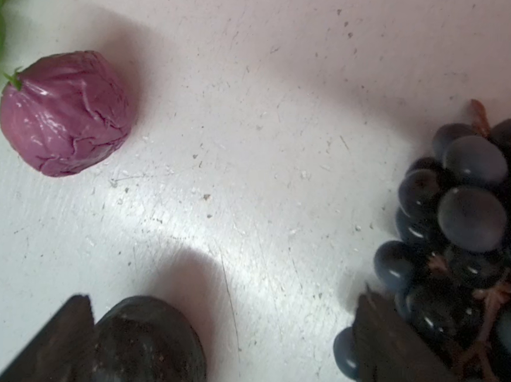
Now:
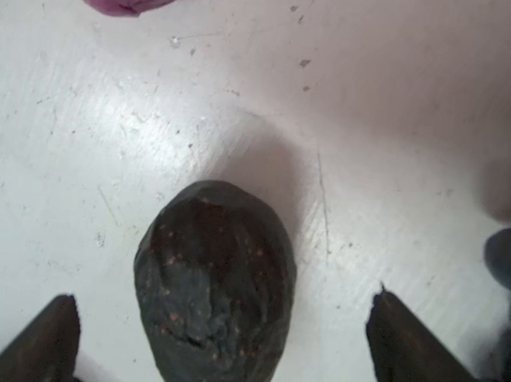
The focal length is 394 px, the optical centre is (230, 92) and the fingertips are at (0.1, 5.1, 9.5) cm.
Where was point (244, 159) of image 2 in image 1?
[169, 273]
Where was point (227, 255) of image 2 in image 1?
[135, 361]
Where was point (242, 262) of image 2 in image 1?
[146, 366]
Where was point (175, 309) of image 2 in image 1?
out of view
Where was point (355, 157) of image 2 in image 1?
[249, 269]
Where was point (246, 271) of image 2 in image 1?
[150, 373]
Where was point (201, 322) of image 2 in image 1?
out of view
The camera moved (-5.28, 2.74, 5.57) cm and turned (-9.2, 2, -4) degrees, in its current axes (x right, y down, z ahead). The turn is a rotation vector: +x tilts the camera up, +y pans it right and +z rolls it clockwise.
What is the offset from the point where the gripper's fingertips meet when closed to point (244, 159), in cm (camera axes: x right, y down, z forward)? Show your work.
Match in image 1: (169, 273)
Lens distortion: small
Without the rotation = (169, 273) rotated by (9.2, -2, 4) degrees = (149, 197)
Shift in x = 149 - 244 = -95 px
Pixels from centre = 149 - 230 = -81 px
Depth = (focal length · move right - pixels from centre · move ahead) / shift = (394 · (-5.28) - (-81) · 5.57) / (-95) = (-2080.32 - (-451.17)) / (-95) = -1629.15 / (-95) = 17.1 cm
Right of the camera ≈ 0.6 cm
Down from the camera ≈ 2.7 cm
From the fingertips = (right, down, depth) - fingertips = (0.6, 2.7, 17.1) - (0.1, 5.1, 9.5) = (0.5, -2.4, 7.6) cm
Is that point where the fingertips would close? no
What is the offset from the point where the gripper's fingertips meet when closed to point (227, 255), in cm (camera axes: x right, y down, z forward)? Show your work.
Match in image 1: (135, 361)
Lens distortion: small
Without the rotation = (135, 361) rotated by (9.2, -2, 4) degrees = (114, 272)
Shift in x = 114 - 227 = -113 px
Pixels from centre = 114 - 230 = -116 px
Depth = (focal length · move right - pixels from centre · move ahead) / shift = (394 · (-5.28) - (-116) · 5.57) / (-113) = (-2080.32 - (-646.12)) / (-113) = -1434.2 / (-113) = 12.7 cm
Right of the camera ≈ -0.1 cm
Down from the camera ≈ 4.9 cm
From the fingertips = (right, down, depth) - fingertips = (-0.1, 4.9, 12.7) - (0.1, 5.1, 9.5) = (-0.2, -0.2, 3.2) cm
Is that point where the fingertips would close? no
